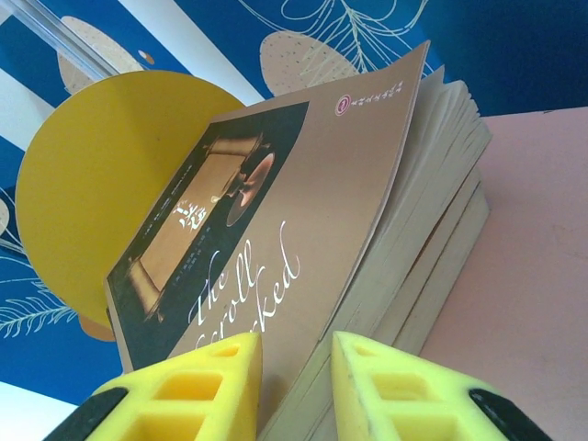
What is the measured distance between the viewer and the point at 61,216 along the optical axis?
0.773ft

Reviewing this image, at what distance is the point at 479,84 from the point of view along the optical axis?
34.7 cm

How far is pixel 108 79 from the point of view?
239 millimetres

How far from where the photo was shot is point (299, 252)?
0.365ft

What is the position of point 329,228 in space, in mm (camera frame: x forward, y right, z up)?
(107, 11, -2)

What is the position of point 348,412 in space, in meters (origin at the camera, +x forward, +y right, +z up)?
(0.070, 0.011, -0.038)

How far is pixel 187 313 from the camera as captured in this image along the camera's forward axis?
0.14m

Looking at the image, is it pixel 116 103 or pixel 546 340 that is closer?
pixel 546 340

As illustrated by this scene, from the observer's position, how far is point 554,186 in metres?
0.12

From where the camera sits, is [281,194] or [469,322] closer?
[469,322]

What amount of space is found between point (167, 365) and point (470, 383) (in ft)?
0.19

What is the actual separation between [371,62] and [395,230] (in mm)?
352

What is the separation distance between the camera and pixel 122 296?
0.682 ft

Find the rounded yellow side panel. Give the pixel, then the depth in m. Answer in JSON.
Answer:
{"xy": [101, 175], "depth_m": 0.244}

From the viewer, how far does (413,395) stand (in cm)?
7.2

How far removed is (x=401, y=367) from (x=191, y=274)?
10.9 cm

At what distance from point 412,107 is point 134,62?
75.4 centimetres
